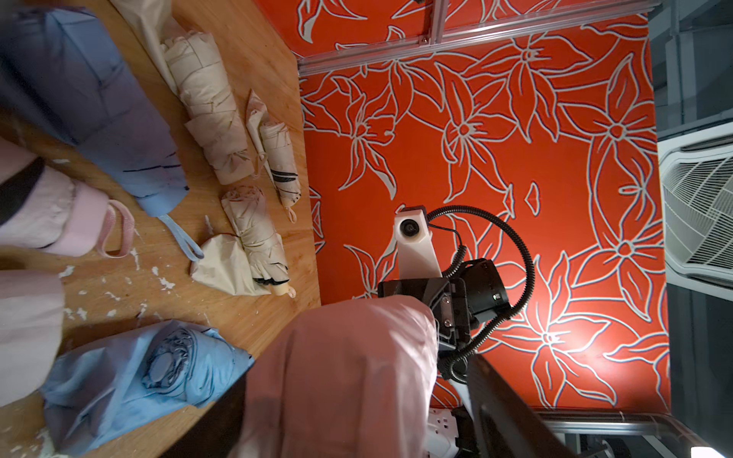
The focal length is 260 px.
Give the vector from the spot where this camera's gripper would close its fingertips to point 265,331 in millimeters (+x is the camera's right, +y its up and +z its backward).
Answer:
(-190, -134, -367)

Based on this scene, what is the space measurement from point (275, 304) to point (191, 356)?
9.97 inches

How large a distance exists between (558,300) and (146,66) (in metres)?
0.956

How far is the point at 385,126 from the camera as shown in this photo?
77.3 cm

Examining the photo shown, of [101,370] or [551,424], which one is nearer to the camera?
[101,370]

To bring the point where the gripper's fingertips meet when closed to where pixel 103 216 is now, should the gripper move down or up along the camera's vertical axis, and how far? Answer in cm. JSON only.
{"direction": "up", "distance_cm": 5.4}

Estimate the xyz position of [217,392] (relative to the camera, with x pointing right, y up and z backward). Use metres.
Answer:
(-0.171, -0.179, -0.286)

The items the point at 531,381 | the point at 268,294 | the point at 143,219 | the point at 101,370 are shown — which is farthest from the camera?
the point at 531,381

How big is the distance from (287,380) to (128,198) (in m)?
0.291

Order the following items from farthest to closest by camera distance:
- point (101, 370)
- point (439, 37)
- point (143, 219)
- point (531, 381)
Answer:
point (531, 381), point (439, 37), point (143, 219), point (101, 370)

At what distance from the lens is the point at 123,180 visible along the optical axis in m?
0.232

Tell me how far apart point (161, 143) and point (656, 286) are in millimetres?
1068

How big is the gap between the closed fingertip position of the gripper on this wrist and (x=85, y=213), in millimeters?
250

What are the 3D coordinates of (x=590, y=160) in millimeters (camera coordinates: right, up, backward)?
(588, 154, -688)

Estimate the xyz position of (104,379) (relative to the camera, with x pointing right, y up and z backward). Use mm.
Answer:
(-202, -113, -195)

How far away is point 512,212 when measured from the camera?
724mm

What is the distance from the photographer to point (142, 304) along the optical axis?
0.855ft

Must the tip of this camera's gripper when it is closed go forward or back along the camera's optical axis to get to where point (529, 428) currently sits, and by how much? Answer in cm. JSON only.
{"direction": "back", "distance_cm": 3.2}

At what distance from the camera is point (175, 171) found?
0.269 metres

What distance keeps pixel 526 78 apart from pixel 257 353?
2.921ft

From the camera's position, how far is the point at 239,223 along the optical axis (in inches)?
14.77

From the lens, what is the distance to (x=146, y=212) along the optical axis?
0.264m

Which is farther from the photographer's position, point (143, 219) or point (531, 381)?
point (531, 381)

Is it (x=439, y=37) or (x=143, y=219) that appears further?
(x=439, y=37)

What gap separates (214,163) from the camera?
35.0cm

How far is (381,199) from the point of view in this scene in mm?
783

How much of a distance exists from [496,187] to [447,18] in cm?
43.6
